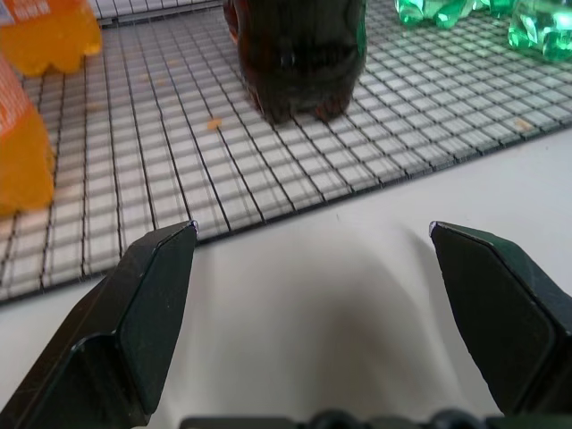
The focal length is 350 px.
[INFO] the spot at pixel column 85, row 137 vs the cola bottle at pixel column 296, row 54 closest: the cola bottle at pixel column 296, row 54
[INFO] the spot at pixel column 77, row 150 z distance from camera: 6.8 inches
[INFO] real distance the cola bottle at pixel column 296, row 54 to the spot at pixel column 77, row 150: 4.6 inches
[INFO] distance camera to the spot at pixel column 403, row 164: 6.1 inches
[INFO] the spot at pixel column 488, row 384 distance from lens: 2.9 inches
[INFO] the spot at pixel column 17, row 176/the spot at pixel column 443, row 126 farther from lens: the spot at pixel column 443, row 126
